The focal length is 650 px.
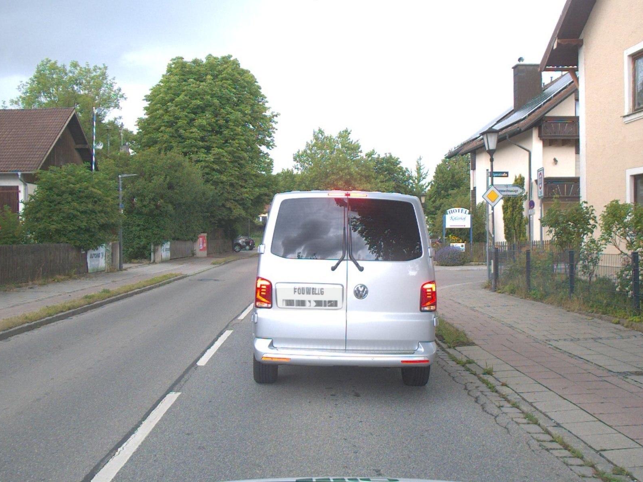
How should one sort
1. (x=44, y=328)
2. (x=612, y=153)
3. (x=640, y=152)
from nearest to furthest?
1. (x=44, y=328)
2. (x=640, y=152)
3. (x=612, y=153)

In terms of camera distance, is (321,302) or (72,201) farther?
(72,201)

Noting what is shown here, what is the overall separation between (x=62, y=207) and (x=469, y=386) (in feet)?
57.7

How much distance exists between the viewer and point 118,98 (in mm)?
44766

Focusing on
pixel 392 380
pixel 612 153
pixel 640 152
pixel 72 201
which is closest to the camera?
pixel 392 380

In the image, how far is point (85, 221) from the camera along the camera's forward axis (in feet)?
70.1

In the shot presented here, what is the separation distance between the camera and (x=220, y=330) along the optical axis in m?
10.7

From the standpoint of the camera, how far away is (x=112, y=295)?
1523 cm

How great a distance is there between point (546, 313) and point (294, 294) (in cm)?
749

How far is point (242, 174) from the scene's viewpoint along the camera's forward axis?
46911 mm

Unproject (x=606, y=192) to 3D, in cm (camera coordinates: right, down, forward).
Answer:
(751, -123, 1722)

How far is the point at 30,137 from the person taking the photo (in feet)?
124

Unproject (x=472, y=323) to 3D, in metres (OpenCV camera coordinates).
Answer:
(2.56, 1.34, 11.07)

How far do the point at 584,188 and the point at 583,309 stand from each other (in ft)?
23.4

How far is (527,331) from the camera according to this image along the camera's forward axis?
10120 millimetres

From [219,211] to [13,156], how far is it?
47.2 feet

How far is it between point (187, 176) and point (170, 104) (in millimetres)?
14724

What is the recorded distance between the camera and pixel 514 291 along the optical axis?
16223 mm

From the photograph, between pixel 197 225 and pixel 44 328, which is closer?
pixel 44 328

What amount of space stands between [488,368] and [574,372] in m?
0.93

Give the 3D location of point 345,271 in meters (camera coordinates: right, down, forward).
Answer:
(0.23, 0.27, 6.09)

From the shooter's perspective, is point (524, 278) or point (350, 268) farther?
point (524, 278)

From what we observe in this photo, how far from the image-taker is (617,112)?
54.4 feet
